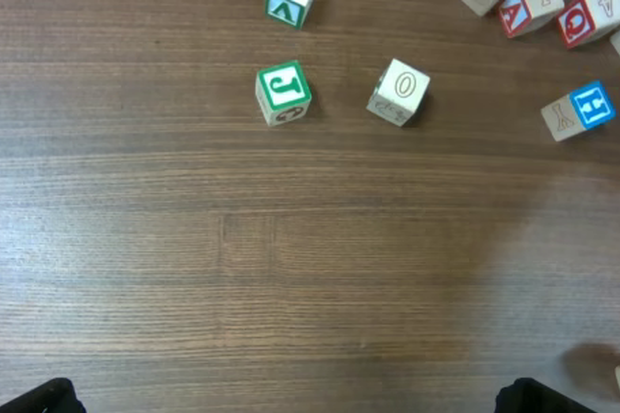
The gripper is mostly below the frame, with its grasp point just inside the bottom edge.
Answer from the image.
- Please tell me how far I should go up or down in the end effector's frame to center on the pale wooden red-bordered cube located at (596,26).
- 0.076 m up
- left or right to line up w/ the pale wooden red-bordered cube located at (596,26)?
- right
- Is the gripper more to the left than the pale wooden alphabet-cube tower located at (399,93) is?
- yes
